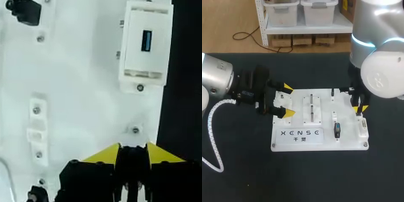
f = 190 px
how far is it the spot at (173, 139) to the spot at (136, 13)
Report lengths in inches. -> 4
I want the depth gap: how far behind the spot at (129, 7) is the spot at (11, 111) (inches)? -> 2
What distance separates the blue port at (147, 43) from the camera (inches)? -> 4
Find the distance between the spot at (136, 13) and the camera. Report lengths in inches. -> 4
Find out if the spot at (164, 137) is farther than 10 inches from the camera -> nope
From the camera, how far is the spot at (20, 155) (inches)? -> 6
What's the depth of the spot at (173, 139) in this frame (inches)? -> 5
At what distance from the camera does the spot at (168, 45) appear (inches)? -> 4
